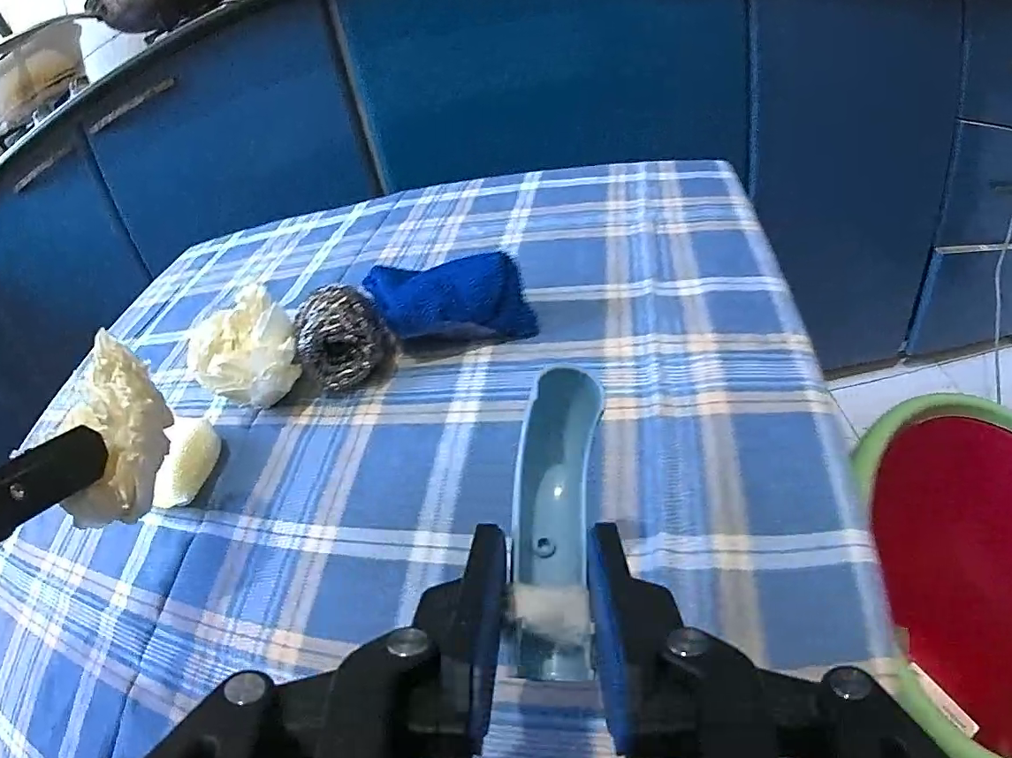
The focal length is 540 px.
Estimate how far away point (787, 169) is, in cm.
63.4
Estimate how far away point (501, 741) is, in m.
0.136
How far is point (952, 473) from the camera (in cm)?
28.1
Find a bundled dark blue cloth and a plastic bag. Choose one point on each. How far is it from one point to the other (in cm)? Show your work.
Bundled dark blue cloth: at (468, 298), depth ~ 24.6 cm
Plastic bag: at (238, 350), depth ~ 23.6 cm
Difference across the image ~ 11.8 cm
Depth difference = 24.6 - 23.6 = 1.0 cm
Total distance = sqrt(difference across the image**2 + depth difference**2) = sqrt(11.8**2 + 1.0**2) = 11.8 cm
